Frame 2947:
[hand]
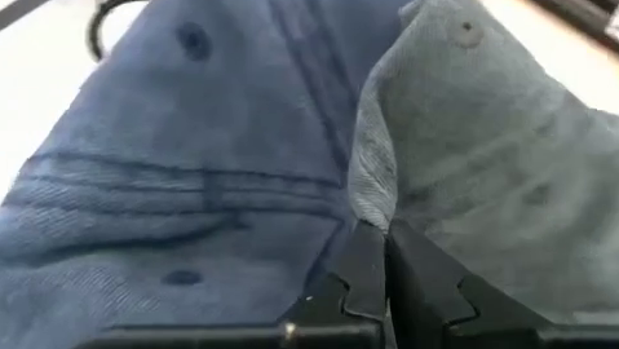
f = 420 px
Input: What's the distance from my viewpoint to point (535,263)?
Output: 13.2 centimetres
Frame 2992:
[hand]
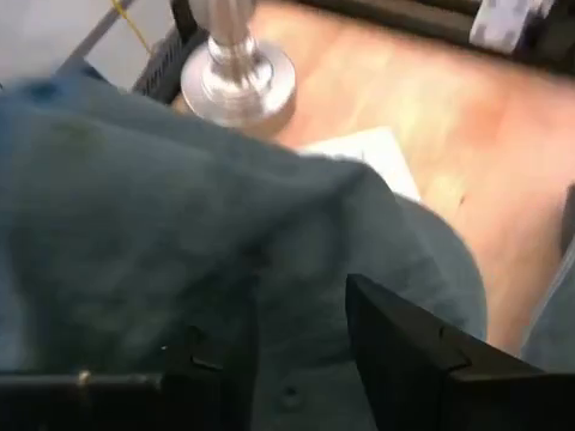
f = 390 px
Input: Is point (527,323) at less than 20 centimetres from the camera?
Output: no
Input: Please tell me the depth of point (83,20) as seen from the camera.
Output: 167.8 centimetres
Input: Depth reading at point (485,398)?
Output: 5.0 centimetres
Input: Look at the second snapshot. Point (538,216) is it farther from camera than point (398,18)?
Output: no
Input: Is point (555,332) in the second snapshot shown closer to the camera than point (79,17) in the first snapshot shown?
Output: yes
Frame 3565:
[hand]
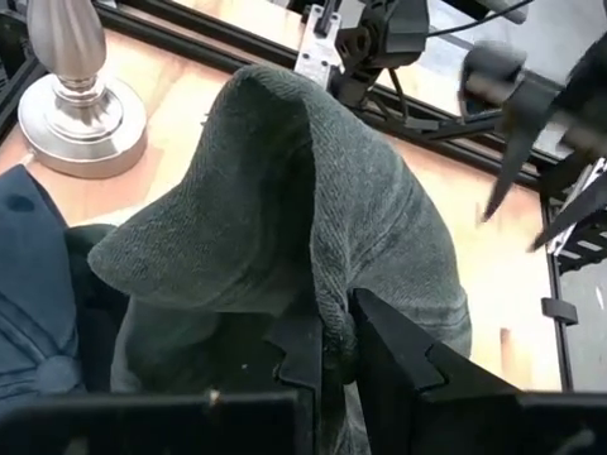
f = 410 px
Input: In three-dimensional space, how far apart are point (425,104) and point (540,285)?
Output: 31.7 centimetres
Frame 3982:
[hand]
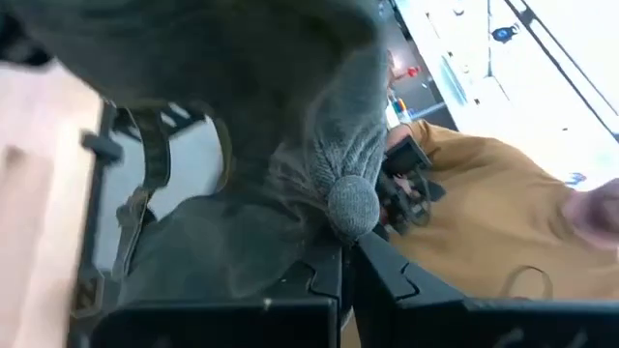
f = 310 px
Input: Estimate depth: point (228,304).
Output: 3.6 centimetres
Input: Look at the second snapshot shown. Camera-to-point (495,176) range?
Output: 40.1 centimetres
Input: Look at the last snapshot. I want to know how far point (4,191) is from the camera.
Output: 34.2 centimetres
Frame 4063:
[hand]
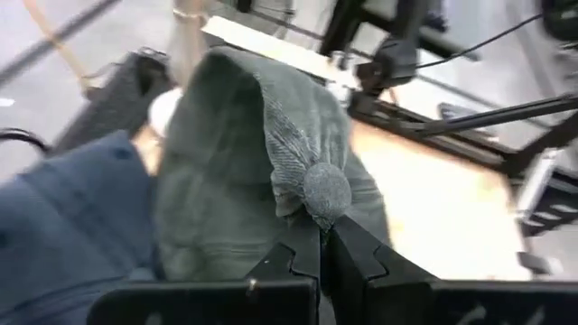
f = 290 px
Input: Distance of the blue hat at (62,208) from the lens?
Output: 14.9 centimetres
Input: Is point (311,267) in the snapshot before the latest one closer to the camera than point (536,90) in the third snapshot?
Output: yes
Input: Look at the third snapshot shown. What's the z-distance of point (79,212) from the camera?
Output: 42.2 centimetres
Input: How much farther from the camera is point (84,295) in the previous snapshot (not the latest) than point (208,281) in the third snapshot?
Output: 22.4 centimetres
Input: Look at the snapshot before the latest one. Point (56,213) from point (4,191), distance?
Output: 5.3 centimetres
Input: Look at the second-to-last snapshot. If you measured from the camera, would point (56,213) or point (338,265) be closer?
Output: point (338,265)
